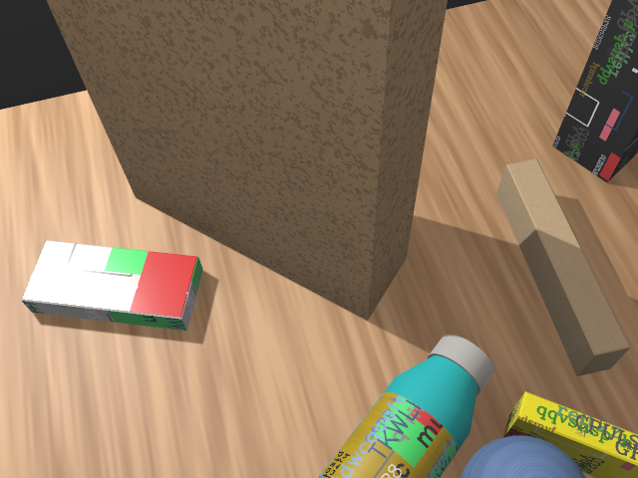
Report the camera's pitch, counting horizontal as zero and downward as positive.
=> 58°.
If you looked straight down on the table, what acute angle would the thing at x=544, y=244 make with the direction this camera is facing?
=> 10°.
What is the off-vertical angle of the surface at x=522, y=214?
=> 1°.
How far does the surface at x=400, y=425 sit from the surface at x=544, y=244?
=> 13.1 cm.
